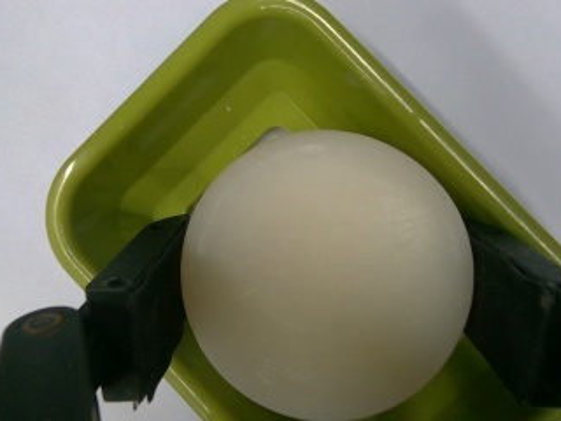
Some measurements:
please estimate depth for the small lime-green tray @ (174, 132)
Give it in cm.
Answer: approx. 11.0 cm
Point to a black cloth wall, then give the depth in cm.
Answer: no black cloth wall in view
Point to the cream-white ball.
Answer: (326, 272)
